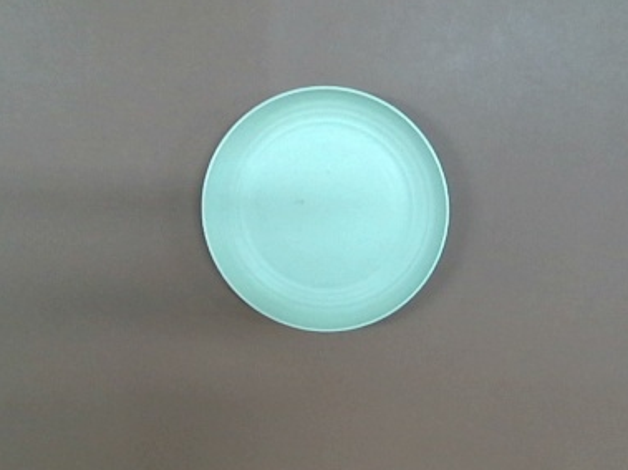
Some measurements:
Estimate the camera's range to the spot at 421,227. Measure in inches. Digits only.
23.1
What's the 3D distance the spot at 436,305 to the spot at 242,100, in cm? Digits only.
26.4
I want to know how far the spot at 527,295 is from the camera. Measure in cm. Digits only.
60.1
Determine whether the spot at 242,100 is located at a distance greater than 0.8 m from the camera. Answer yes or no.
No.
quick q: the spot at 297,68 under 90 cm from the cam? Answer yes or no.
Yes.
